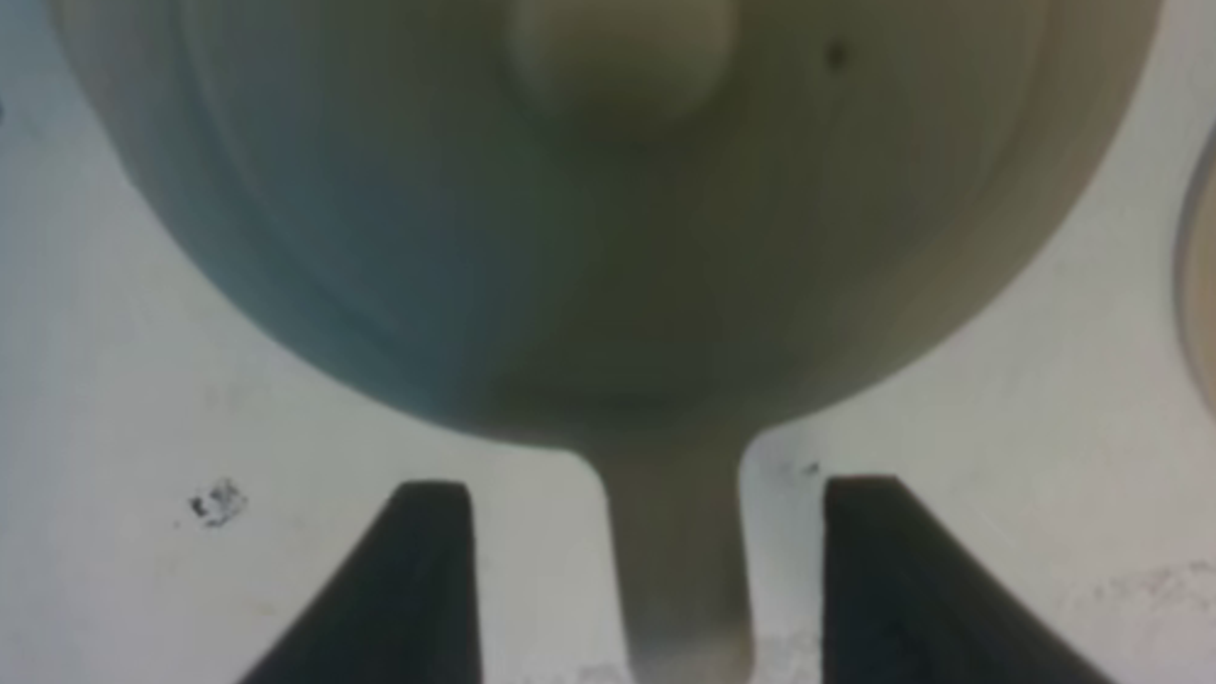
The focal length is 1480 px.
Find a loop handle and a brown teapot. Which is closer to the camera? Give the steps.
Loop handle: pixel (677, 599), depth ≈ 12.0 cm
Brown teapot: pixel (621, 25), depth ≈ 9.4 cm
Comparison: 9.4 < 12.0
Answer: brown teapot
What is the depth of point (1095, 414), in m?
0.19
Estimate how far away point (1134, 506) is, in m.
0.19
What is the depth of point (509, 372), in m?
0.11
